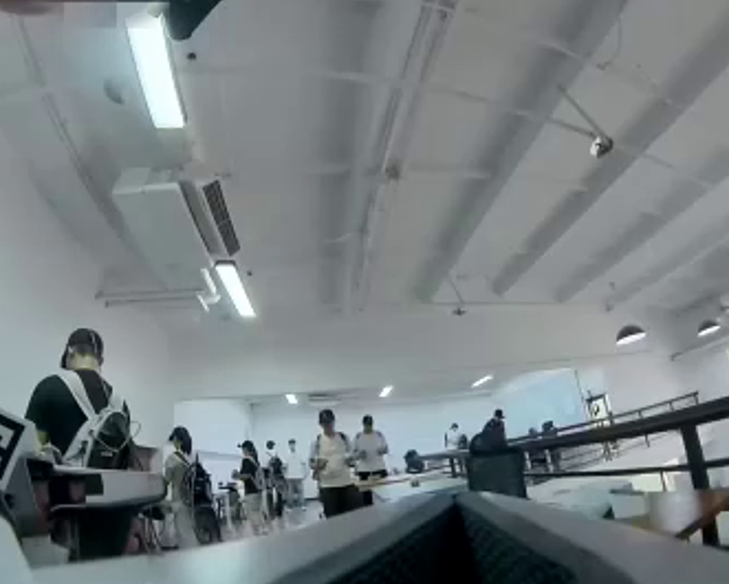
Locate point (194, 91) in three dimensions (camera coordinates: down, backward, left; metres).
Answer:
(-1.460, -2.277, 1.304)

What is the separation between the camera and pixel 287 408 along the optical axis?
6.033 m

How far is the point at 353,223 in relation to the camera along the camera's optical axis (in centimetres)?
363.4

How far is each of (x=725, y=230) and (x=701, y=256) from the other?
0.638 m

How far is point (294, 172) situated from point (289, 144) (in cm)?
30.9

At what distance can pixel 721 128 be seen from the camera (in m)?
2.221

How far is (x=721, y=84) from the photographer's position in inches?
71.21

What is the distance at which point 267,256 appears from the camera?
4165 millimetres

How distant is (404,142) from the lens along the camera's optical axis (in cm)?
272.8

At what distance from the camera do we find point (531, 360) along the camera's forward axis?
213.17 inches

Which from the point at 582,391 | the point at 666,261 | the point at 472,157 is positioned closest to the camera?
the point at 472,157

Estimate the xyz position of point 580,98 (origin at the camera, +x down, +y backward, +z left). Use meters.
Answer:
(-1.869, -2.416, -1.856)

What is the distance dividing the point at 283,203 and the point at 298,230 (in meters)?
0.431

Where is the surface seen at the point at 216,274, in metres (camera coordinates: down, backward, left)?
(-0.192, -3.448, 1.517)

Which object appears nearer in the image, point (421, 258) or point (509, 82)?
point (509, 82)

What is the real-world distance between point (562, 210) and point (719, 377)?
4.872 metres

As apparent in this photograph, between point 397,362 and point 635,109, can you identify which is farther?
point 397,362

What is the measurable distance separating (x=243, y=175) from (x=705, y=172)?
5556 millimetres

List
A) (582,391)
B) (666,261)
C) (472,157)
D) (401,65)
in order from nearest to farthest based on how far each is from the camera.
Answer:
(401,65) → (472,157) → (666,261) → (582,391)

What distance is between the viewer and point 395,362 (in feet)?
17.343

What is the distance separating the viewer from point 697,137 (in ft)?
7.979

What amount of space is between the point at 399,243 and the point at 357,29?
2680 millimetres

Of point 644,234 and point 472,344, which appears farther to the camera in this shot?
point 472,344
